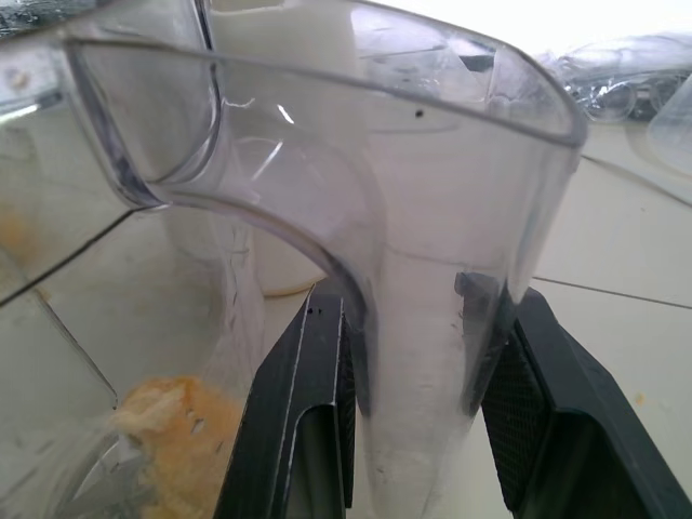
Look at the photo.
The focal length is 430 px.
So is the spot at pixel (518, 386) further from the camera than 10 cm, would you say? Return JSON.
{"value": false}
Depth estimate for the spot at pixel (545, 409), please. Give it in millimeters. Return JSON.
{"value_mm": 60}
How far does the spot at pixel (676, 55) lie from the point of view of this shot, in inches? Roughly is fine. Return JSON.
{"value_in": 14}
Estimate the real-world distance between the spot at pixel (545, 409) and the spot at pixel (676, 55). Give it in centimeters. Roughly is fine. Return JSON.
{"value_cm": 44}
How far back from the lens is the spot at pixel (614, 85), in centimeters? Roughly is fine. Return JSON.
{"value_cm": 42}
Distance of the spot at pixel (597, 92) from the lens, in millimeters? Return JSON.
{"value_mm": 425}
